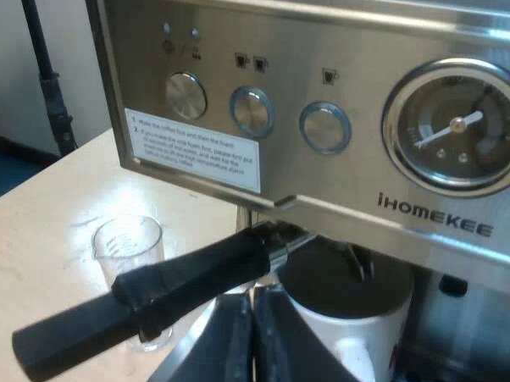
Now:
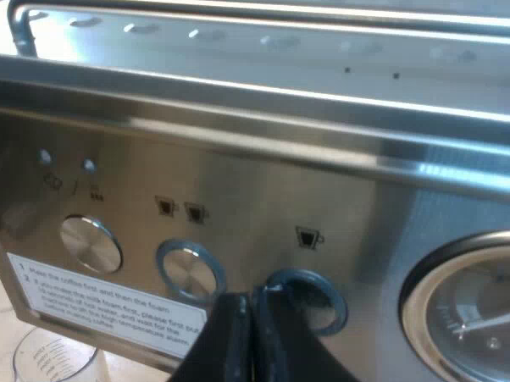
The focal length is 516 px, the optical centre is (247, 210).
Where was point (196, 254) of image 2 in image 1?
[258, 96]
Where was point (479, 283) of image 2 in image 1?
[433, 103]
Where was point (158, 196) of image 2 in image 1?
[237, 53]
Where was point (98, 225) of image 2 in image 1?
[194, 79]
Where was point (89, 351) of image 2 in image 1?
[152, 241]
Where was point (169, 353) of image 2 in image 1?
[229, 183]
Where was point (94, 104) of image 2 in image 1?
out of view
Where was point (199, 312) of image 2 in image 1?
[254, 144]
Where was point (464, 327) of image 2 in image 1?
[422, 141]
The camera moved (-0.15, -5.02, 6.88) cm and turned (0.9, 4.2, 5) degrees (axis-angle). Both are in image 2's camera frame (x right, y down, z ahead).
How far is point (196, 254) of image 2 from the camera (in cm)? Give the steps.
Same point in image 1: (258, 96)
Lens distortion: small
Corrected for the turn = (258, 96) rotated by (-0.9, -4.2, -5) degrees = (211, 105)
Shift in y = 105 − 254 = -149 px
Pixels from centre = 105 − 210 = -105 px
Depth = (focal length × move down − pixels from centre × move ahead) ÷ shift = (516 × (-5.02) − (-105) × 6.88) ÷ (-149) = (-2590.32 − (-722.4)) ÷ (-149) = -1867.92 ÷ (-149) = 12.5 cm
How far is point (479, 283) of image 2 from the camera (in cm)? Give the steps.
Same point in image 1: (433, 103)
Lens distortion: small
Corrected for the turn = (433, 103) rotated by (-0.9, -4.2, -5) degrees = (381, 100)
Shift in y = 100 − 283 = -183 px
Pixels from centre = 100 − 210 = -110 px
Depth = (focal length × move down − pixels from centre × move ahead) ÷ shift = (516 × (-5.02) − (-110) × 6.88) ÷ (-183) = (-2590.32 − (-756.8)) ÷ (-183) = -1833.52 ÷ (-183) = 10.0 cm
